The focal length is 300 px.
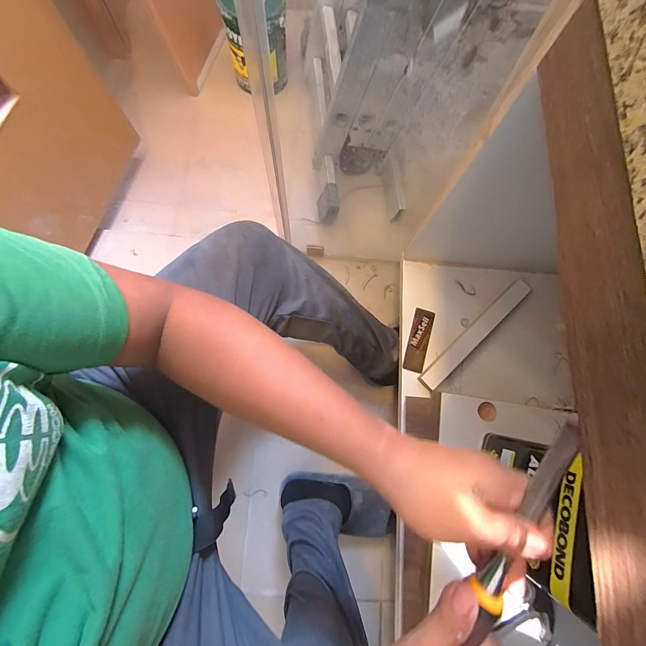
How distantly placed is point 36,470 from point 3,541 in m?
0.035

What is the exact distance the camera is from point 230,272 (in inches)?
17.04

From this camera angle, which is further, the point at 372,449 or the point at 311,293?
the point at 311,293

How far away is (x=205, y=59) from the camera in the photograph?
36.00 inches

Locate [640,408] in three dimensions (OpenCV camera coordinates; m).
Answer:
(0.181, 0.048, 0.173)

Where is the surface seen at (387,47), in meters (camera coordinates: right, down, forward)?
(0.120, -0.511, 0.565)

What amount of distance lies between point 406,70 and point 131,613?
0.866 metres

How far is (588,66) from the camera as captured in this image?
8.94 inches

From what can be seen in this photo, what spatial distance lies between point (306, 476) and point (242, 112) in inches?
41.02

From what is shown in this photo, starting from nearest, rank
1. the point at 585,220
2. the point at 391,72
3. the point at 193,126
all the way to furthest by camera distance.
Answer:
the point at 585,220 → the point at 391,72 → the point at 193,126

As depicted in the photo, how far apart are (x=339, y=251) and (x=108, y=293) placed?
69.4 centimetres

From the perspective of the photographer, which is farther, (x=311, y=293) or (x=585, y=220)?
(x=311, y=293)

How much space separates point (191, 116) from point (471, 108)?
89.9 cm

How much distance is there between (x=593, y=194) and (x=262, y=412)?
0.293 m

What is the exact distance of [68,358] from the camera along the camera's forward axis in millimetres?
214

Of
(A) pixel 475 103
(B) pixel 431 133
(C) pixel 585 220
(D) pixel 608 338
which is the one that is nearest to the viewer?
(D) pixel 608 338

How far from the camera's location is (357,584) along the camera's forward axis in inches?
25.70

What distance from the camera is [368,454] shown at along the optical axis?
0.226m

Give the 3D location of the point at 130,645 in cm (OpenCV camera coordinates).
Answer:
(-14.3, 23.9, 22.6)

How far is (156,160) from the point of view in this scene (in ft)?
2.924

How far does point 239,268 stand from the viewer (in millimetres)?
435

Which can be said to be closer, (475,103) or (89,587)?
(89,587)

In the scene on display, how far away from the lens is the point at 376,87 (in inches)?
25.04
